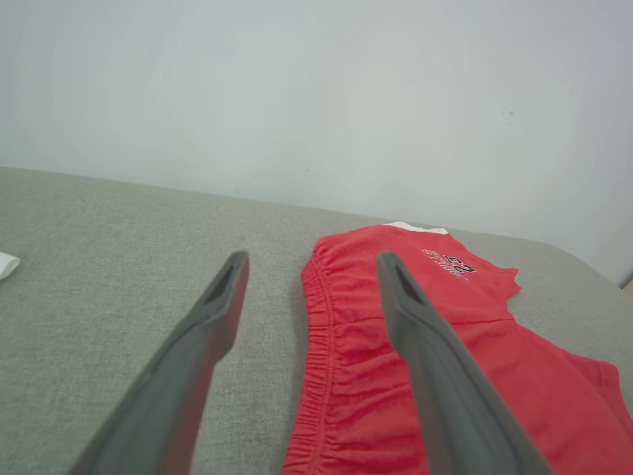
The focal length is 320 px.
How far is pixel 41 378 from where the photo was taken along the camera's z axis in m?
0.156

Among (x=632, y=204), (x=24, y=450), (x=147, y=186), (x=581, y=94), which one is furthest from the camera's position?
(x=632, y=204)

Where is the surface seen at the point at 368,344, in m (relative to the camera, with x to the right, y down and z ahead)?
(0.032, 0.067, 0.204)

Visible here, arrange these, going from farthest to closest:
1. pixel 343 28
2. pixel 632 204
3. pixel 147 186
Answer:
pixel 632 204 → pixel 343 28 → pixel 147 186

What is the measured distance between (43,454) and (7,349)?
0.064 metres

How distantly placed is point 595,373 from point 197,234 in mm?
373

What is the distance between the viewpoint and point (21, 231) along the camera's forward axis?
0.235m

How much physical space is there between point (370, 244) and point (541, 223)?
73.7 cm

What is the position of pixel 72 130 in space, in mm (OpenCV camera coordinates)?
(-364, -160, 453)

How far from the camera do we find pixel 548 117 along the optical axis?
2.152 ft

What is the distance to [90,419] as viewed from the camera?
14.9 cm

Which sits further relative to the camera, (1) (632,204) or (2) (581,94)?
(1) (632,204)

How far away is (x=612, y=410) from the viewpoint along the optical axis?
9.83 inches

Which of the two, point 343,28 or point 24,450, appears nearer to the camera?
point 24,450

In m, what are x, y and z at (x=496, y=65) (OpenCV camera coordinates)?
(0.324, -0.310, 0.566)

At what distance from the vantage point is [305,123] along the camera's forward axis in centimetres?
53.8

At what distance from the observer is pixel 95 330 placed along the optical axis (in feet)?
0.608

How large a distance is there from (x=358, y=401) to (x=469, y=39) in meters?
0.600

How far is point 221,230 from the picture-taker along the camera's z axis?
31.0 cm

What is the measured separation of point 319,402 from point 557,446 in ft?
0.563

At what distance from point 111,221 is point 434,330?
293 mm

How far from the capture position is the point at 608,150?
749mm

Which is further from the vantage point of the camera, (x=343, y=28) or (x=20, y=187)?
(x=343, y=28)
